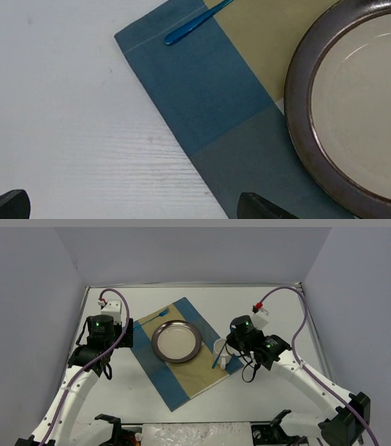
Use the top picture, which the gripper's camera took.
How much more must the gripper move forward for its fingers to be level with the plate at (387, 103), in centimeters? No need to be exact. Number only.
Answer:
16
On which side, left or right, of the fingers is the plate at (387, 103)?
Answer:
right
